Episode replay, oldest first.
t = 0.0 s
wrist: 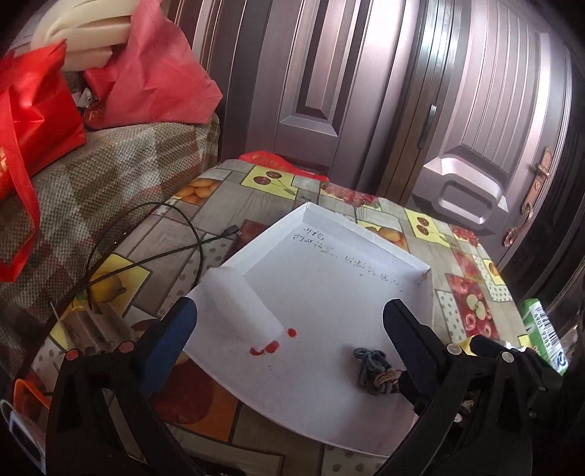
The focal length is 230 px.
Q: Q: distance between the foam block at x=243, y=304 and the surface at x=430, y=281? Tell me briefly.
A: Best guess: 28.4 centimeters.
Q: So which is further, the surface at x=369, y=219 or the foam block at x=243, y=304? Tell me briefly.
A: I'd go with the surface at x=369, y=219.
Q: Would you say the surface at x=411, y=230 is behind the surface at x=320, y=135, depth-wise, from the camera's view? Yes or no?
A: No
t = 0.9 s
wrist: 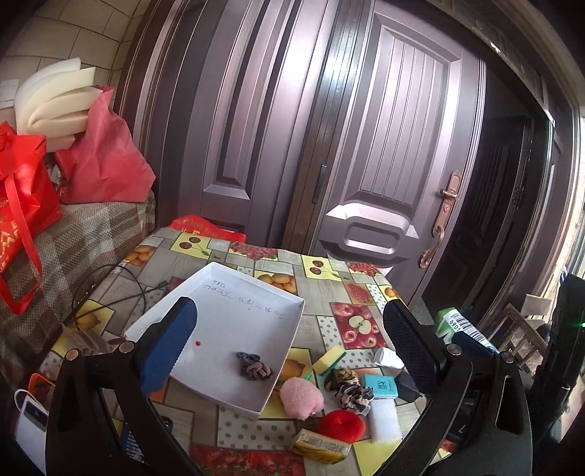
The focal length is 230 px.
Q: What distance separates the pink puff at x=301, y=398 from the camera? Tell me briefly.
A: Close to 27.8 centimeters.
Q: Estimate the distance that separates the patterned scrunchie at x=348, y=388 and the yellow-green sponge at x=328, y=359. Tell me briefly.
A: approx 7.0 centimeters
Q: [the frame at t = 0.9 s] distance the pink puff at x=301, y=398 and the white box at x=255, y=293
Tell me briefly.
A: Somewhere around 29.6 centimeters.
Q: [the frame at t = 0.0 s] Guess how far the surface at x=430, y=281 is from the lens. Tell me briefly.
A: It's 30.5 centimeters away.
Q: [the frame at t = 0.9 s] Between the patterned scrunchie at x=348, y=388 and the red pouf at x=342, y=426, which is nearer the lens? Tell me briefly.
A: The red pouf is nearer.
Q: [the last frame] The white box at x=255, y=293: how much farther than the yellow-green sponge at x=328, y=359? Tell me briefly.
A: The white box at x=255, y=293 is farther by 17.2 centimeters.
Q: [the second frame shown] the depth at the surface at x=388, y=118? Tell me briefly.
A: Approximately 80.8 centimeters.
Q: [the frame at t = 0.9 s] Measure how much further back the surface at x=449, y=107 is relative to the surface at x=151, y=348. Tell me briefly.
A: Something like 68.8 centimeters.
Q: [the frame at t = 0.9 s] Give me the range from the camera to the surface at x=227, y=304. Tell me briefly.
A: I'd say 48.1 centimeters.
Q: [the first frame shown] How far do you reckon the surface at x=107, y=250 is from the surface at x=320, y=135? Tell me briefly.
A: Somewhere around 72.1 centimeters.
